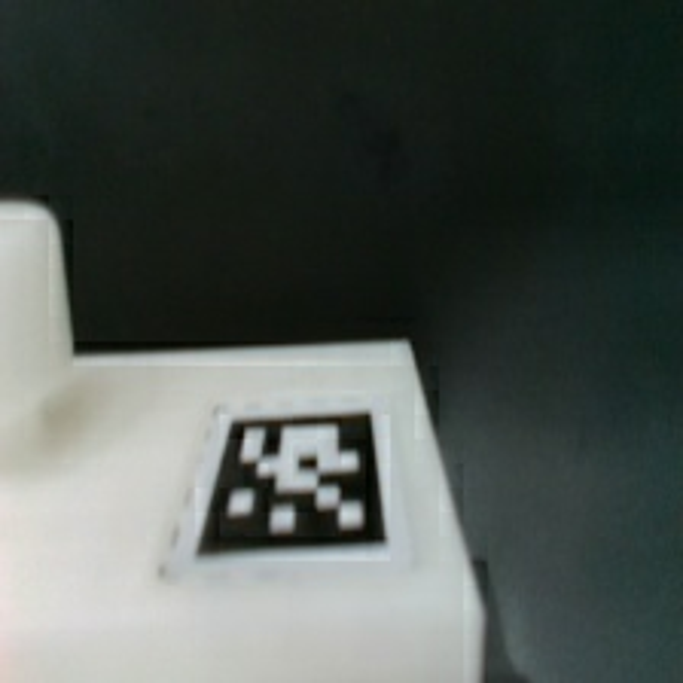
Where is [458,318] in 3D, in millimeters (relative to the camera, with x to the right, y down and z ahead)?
(23, -2, 98)

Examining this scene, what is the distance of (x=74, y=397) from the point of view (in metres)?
0.077

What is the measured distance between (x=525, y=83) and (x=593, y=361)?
1.41 inches

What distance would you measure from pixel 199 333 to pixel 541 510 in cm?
7.6

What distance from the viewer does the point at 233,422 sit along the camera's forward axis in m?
0.070

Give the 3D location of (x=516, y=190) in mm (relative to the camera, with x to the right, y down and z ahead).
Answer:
(33, -16, 95)

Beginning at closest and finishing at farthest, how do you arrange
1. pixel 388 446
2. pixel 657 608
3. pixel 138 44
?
1. pixel 388 446
2. pixel 138 44
3. pixel 657 608

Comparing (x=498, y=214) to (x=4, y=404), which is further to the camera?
(x=498, y=214)

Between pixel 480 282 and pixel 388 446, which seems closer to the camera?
pixel 388 446

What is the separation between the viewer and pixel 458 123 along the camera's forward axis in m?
0.092

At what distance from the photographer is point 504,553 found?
107 millimetres

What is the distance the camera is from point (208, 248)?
0.093m

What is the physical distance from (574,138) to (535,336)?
0.075ft

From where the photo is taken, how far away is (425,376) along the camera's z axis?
0.327 feet

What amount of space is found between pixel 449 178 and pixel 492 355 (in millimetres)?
23

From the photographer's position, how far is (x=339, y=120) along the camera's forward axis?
0.091 metres

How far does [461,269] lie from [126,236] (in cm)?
6.5

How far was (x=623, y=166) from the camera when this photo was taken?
3.73 inches

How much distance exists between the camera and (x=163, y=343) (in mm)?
96

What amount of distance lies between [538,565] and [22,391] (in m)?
0.100

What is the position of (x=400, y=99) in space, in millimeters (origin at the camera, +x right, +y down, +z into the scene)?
(10, -25, 91)

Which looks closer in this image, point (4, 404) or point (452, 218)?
point (4, 404)

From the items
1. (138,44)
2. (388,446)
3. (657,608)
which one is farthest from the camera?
(657,608)
